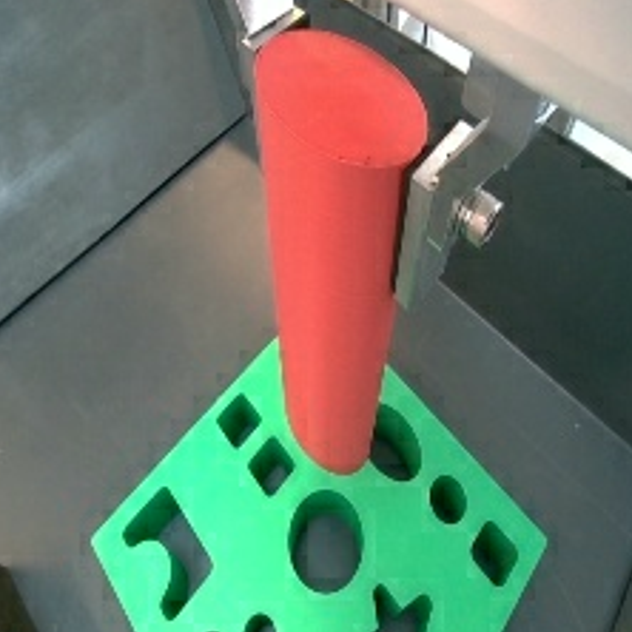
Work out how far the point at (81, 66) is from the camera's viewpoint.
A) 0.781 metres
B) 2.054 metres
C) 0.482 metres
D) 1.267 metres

C

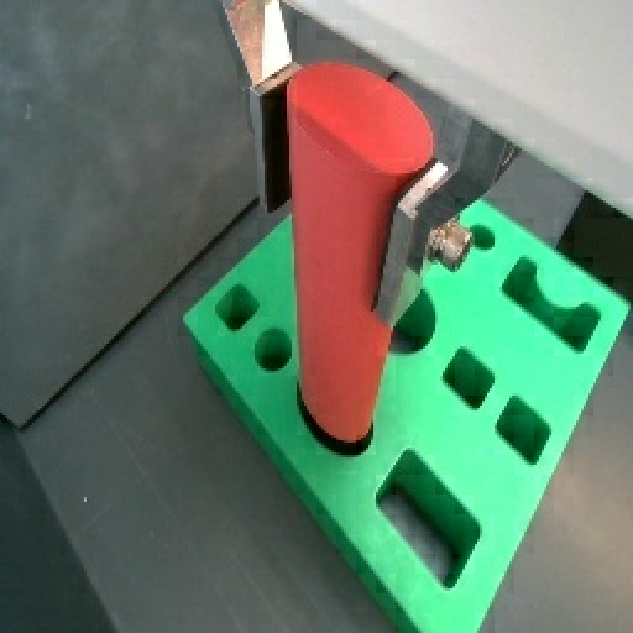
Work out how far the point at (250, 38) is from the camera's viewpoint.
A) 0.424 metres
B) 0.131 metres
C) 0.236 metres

B

